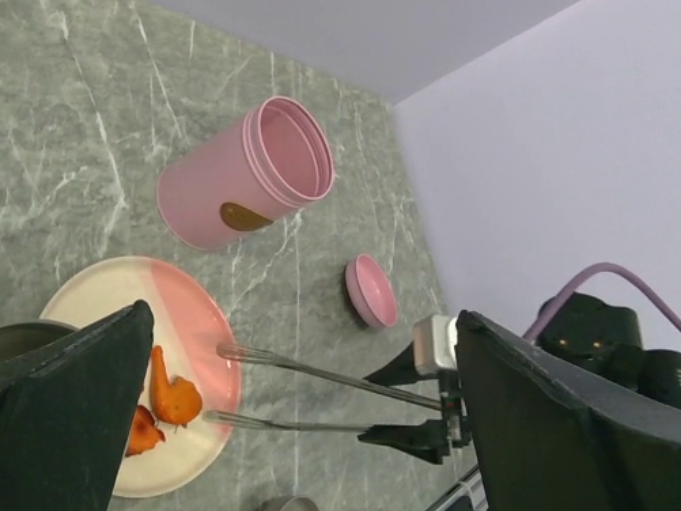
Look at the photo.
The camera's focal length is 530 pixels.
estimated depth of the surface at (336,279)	0.753m
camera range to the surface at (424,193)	1.082m
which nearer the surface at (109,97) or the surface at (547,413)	the surface at (547,413)
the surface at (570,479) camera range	0.081m
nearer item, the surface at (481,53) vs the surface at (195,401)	the surface at (195,401)
